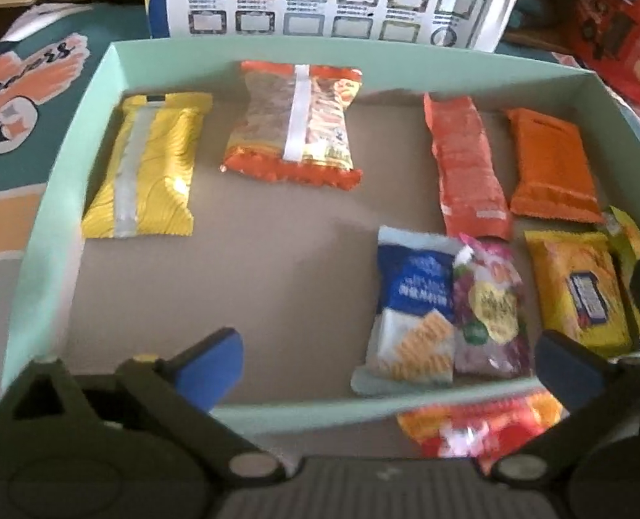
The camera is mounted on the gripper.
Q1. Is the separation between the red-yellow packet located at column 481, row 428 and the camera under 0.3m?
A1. Yes.

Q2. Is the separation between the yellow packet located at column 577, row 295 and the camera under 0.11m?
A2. No.

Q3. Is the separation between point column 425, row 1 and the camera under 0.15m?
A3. No.

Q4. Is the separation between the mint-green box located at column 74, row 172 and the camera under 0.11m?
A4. No.

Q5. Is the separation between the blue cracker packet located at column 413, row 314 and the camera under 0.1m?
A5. No.

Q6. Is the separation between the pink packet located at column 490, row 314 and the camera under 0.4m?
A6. Yes.

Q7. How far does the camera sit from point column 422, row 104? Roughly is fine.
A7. 0.33m.

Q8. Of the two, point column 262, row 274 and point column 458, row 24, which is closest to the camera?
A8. Point column 262, row 274.

